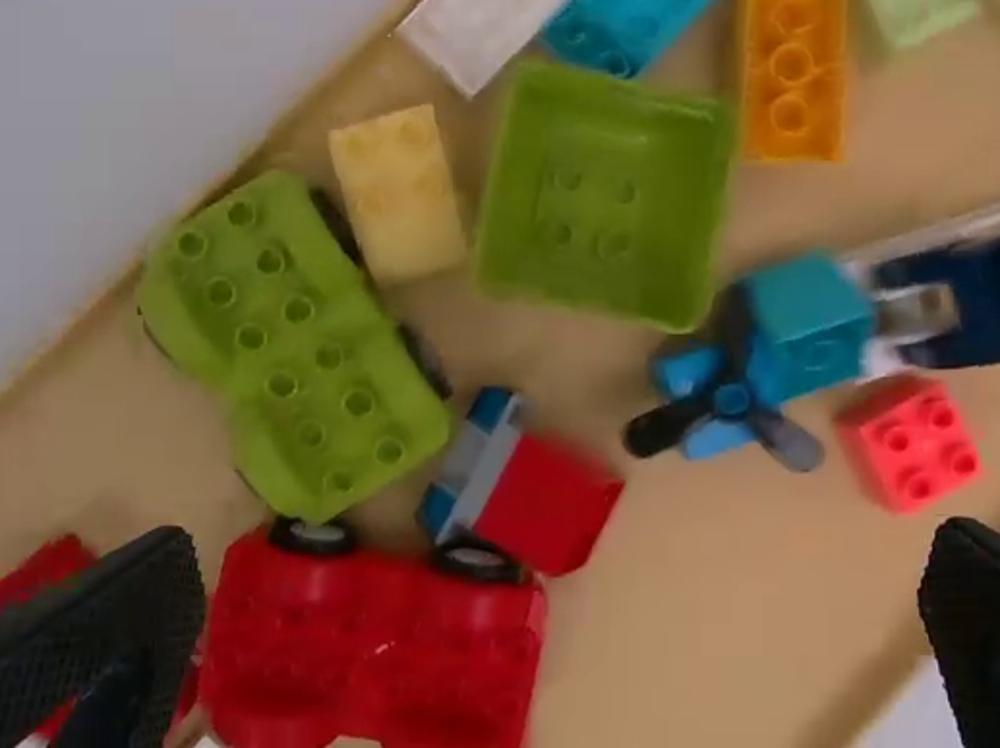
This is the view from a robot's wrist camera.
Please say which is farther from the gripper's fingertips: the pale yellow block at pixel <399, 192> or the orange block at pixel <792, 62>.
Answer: orange block
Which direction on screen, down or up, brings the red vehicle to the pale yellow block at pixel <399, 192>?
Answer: up
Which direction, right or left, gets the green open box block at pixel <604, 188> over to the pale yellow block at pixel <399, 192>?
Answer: left
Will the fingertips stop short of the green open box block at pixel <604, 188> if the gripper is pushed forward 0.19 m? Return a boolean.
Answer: False
